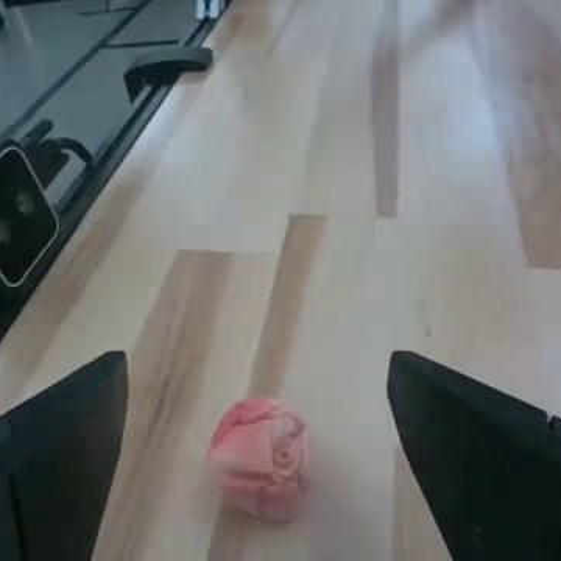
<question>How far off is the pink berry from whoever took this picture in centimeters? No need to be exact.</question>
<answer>12 cm</answer>
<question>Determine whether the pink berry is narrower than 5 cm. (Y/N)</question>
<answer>Y</answer>
